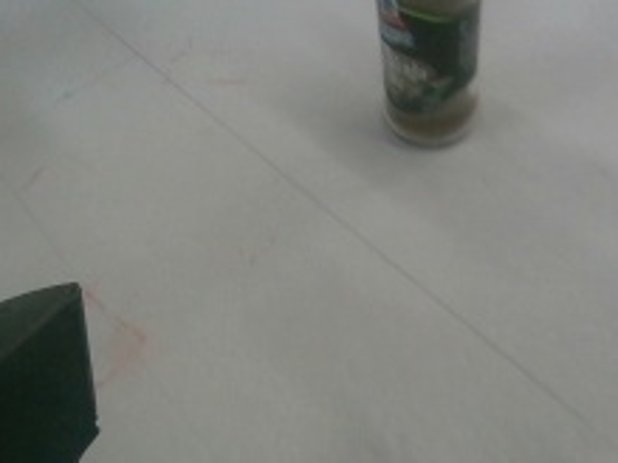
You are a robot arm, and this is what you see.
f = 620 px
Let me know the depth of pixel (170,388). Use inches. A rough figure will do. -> 8
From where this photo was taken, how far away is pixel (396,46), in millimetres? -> 228
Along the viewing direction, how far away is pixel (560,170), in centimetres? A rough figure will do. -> 24
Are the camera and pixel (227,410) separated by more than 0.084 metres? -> Yes.
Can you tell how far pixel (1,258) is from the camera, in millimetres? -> 264
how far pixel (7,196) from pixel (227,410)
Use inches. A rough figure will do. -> 6
